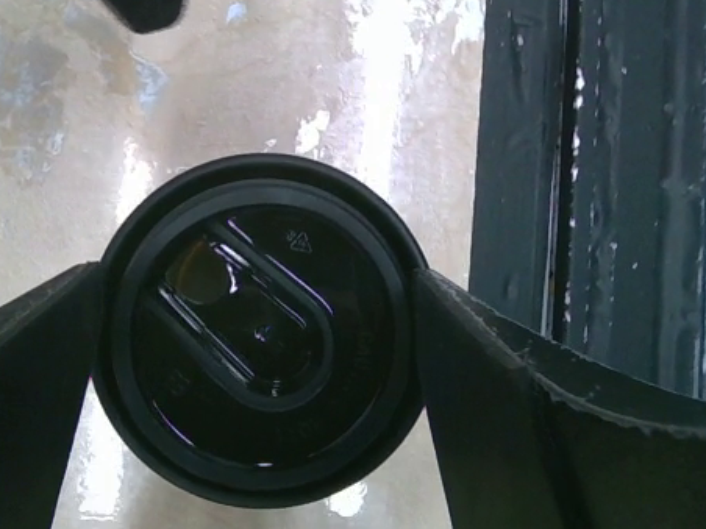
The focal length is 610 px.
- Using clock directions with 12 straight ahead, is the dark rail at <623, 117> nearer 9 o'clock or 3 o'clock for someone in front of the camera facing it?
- 9 o'clock.
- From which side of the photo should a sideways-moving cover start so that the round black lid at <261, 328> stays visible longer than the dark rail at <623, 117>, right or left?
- Right.
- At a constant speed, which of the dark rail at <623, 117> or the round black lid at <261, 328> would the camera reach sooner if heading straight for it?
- The round black lid.
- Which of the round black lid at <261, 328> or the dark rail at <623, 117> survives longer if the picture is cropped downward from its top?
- The round black lid.
